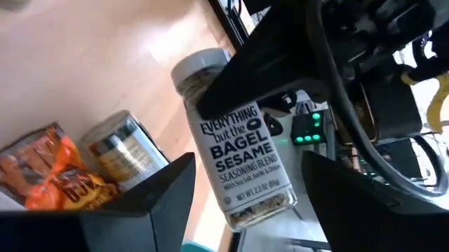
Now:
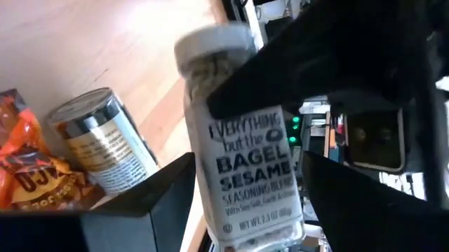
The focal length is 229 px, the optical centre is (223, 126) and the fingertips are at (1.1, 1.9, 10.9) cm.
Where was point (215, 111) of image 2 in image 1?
[203, 113]
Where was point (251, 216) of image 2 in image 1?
[245, 189]
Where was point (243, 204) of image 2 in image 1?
[237, 180]
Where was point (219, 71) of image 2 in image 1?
[203, 84]
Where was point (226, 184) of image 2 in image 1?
[220, 166]
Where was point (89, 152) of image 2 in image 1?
[117, 165]
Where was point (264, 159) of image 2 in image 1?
[248, 143]
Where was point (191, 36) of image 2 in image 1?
[182, 62]
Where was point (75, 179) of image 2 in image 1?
[108, 190]
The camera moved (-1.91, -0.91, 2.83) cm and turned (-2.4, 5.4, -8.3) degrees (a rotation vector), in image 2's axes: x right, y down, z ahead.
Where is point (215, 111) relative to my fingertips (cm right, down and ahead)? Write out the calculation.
In image 1: (203, 113)
Lens distortion: small
Without the rotation = (203, 113) rotated by (2.4, -5.4, 8.3) degrees = (184, 99)
Shift in x = 184 − 215 = -31 px
Pixels from centre = 184 − 223 = -39 px
Depth = (focal length × move right − pixels from centre × move ahead) ÷ shift = (229 × (-1.91) − (-39) × 2.83) ÷ (-31) = (-437.39 − (-110.37)) ÷ (-31) = -327.02 ÷ (-31) = 10.5 cm
Right of the camera = (x − centre x) × depth ÷ focal length = (215 − 223) × 10.5 ÷ 229 = -0.4 cm
Down from the camera = (y − centre y) × depth ÷ focal length = (111 − 126) × 10.5 ÷ 229 = -0.7 cm
From the fingertips = (right, down, depth) − fingertips = (-0.4, -0.7, 10.5) − (1.1, 1.9, 10.9) = (-1.5, -2.6, -0.4) cm
Between the fingers? no
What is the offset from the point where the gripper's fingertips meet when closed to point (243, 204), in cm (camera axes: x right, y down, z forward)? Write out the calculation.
In image 1: (237, 180)
Lens distortion: small
Without the rotation = (237, 180) rotated by (2.4, -5.4, 8.3) degrees = (208, 170)
Shift in x = 208 − 243 = -35 px
Pixels from centre = 208 − 223 = -15 px
Depth = (focal length × move right − pixels from centre × move ahead) ÷ shift = (229 × (-1.91) − (-15) × 2.83) ÷ (-35) = (-437.39 − (-42.45)) ÷ (-35) = -394.94 ÷ (-35) = 11.3 cm
Right of the camera = (x − centre x) × depth ÷ focal length = (243 − 223) × 11.3 ÷ 229 = 1.0 cm
Down from the camera = (y − centre y) × depth ÷ focal length = (204 − 126) × 11.3 ÷ 229 = 3.8 cm
From the fingertips = (right, down, depth) − fingertips = (1.0, 3.8, 11.3) − (1.1, 1.9, 10.9) = (-0.1, 1.9, 0.4) cm
Between the fingers? no
